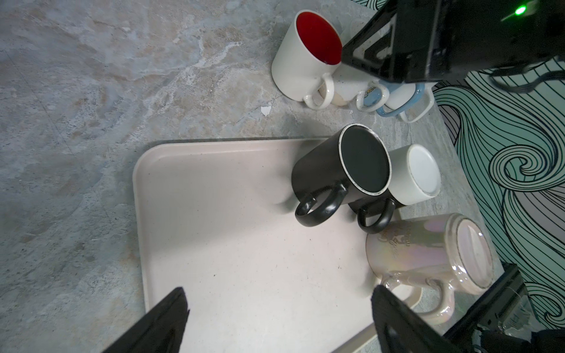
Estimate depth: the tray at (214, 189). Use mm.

233 mm

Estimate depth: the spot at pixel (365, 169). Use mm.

215 mm

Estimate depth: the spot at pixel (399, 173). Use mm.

247 mm

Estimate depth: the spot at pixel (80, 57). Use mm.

211 mm

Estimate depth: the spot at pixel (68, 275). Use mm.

166 mm

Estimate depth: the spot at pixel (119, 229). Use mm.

188 mm

